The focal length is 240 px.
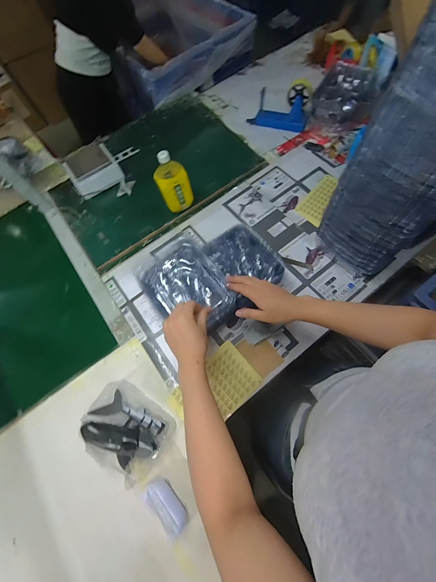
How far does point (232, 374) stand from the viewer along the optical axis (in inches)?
23.94

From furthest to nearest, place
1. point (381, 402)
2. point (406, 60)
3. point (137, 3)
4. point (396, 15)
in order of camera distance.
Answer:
1. point (137, 3)
2. point (396, 15)
3. point (406, 60)
4. point (381, 402)

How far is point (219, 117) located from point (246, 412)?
4.415 feet

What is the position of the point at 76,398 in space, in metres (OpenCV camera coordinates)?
(-0.369, 0.280, 0.626)

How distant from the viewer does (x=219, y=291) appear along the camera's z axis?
0.59 metres

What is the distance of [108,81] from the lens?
3.688 ft

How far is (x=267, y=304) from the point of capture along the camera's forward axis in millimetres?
468

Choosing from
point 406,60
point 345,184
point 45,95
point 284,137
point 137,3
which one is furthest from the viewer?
point 45,95

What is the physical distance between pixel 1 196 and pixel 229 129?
3.055 feet

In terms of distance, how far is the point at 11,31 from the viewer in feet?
5.10

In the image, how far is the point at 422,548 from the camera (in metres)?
0.14

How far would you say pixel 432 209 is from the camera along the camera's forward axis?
0.43 metres

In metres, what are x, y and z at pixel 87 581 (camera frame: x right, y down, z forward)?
(-0.277, 0.617, 0.509)

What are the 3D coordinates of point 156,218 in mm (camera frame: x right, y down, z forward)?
(-233, -272, 904)

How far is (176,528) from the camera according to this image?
1.590 ft

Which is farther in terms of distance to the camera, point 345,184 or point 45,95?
point 45,95

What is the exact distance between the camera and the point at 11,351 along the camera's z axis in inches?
29.54

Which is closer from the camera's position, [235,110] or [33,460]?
[33,460]

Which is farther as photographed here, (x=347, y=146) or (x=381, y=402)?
(x=347, y=146)

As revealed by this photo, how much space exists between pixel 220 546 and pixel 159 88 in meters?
1.40

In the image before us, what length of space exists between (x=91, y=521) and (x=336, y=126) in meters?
1.36

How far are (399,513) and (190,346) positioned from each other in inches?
11.67

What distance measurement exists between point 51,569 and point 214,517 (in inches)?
21.79
